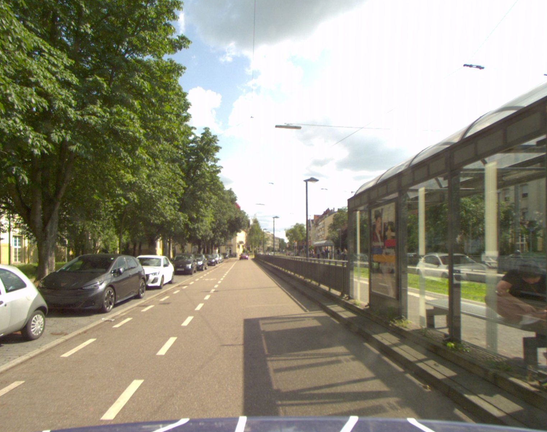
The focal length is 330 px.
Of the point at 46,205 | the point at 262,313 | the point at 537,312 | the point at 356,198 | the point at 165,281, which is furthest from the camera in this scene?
the point at 165,281

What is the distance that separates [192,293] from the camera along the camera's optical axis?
13043 mm

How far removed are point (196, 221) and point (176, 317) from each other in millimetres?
27463

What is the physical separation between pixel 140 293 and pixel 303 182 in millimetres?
8322

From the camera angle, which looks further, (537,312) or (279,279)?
(279,279)

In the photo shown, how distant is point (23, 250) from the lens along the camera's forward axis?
34207 mm

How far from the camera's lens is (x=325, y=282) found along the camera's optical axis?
10726 mm

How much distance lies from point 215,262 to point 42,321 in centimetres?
3281

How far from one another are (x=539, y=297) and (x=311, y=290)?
881cm

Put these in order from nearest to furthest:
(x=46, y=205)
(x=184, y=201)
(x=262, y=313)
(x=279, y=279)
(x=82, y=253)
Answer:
(x=262, y=313) → (x=46, y=205) → (x=279, y=279) → (x=184, y=201) → (x=82, y=253)

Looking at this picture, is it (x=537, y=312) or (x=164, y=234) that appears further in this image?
(x=164, y=234)

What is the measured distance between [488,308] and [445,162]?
188 centimetres

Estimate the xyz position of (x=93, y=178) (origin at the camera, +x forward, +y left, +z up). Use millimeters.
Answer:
(15559, 8917, 1801)

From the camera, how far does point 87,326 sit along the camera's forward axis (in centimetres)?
699

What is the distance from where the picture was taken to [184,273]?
21.8 metres

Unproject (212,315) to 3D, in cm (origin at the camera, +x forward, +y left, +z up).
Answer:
(841, 168, -266)

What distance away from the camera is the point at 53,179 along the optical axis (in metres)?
15.2

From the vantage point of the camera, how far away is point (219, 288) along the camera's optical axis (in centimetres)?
1482

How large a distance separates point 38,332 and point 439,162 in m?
7.09

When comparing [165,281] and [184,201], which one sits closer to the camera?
[165,281]

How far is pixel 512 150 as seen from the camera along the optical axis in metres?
3.48

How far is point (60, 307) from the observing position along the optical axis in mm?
7265

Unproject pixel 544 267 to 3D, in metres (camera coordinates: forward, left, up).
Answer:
(3.04, -2.30, -0.46)
